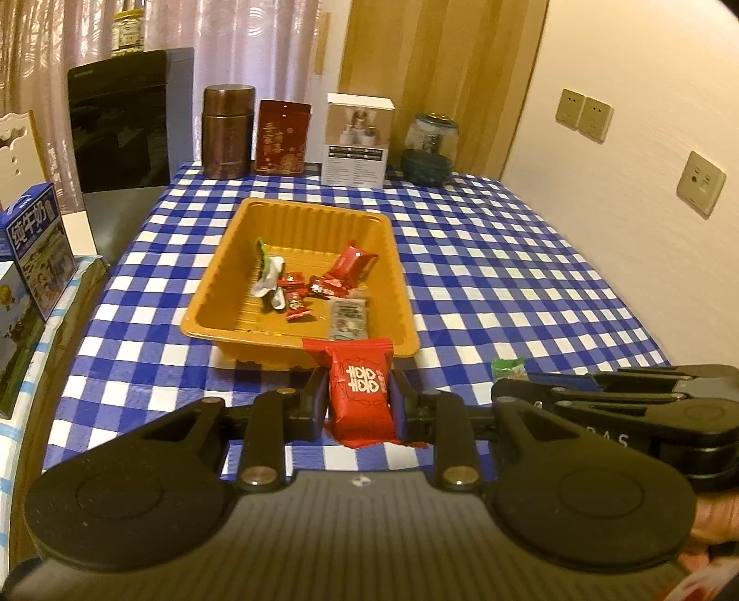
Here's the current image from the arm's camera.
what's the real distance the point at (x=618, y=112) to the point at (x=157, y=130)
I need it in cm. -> 107.8
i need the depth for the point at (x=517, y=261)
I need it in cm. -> 58.2
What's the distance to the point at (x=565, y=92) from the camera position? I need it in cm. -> 62.0
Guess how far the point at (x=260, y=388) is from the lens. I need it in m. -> 0.312
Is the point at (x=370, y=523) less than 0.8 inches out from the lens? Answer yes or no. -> no
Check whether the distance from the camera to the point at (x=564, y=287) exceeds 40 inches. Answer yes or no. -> no
